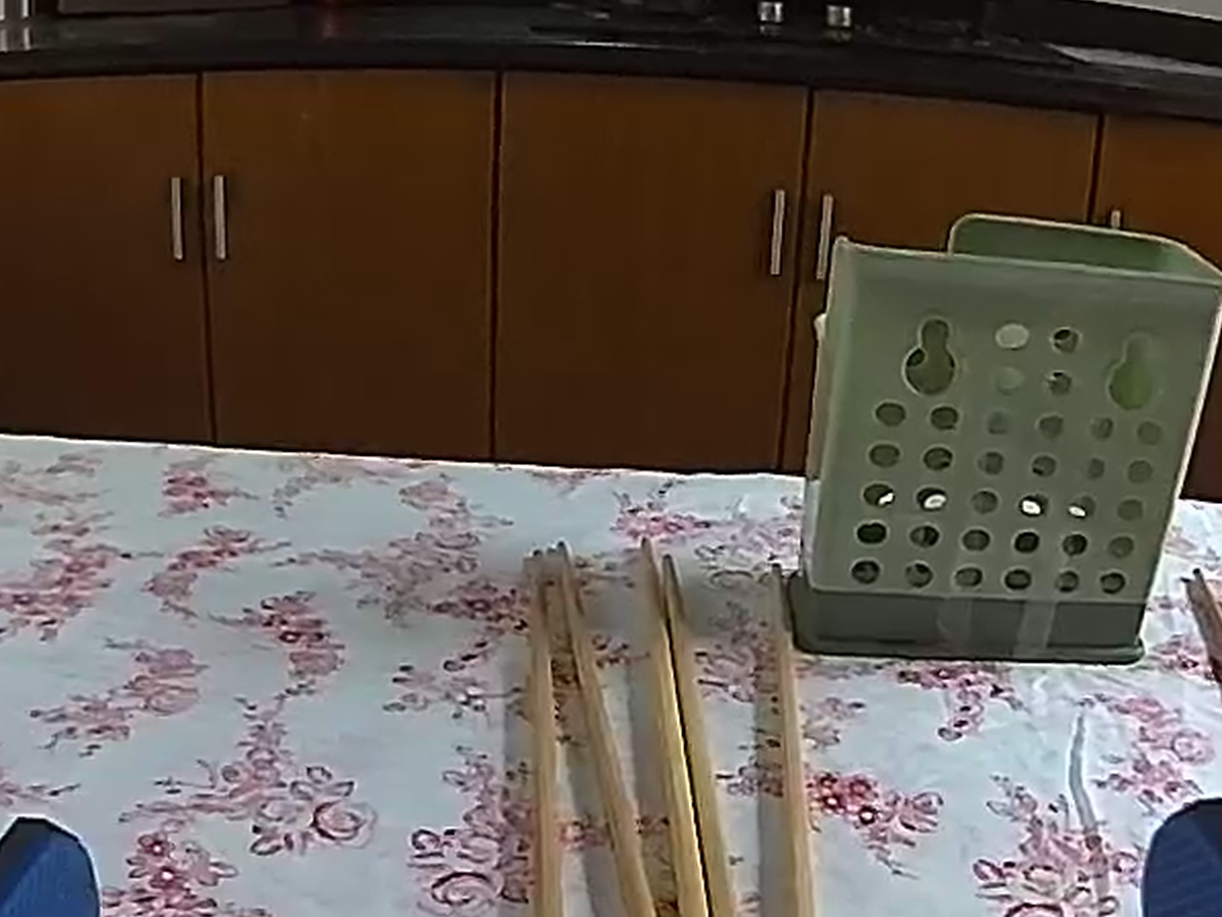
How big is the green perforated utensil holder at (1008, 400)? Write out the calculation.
True size ≈ 15.5 cm
Edges: (987, 659), (1036, 221)
Size in pixels = sqrt((1036 - 987)^2 + (659 - 221)^2) = 441 px
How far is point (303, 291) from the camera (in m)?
1.562
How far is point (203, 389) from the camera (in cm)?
161.4
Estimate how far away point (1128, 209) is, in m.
1.510
